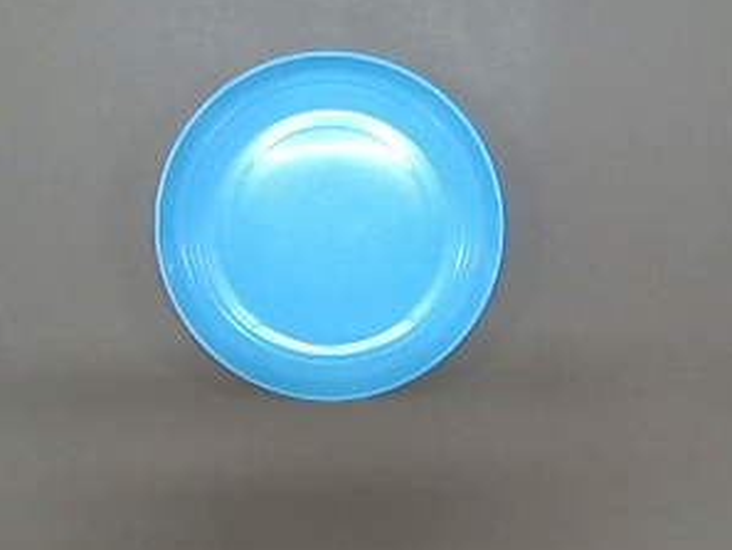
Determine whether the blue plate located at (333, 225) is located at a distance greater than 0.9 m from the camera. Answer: No.
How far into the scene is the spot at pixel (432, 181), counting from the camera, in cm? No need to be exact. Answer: Approx. 56 cm.
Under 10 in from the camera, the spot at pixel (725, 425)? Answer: No.
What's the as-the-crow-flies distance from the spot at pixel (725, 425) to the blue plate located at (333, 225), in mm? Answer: Approx. 271 mm.
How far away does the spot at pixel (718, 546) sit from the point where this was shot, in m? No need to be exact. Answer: Approx. 0.59 m.
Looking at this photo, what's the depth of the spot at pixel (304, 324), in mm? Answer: Approx. 564 mm.
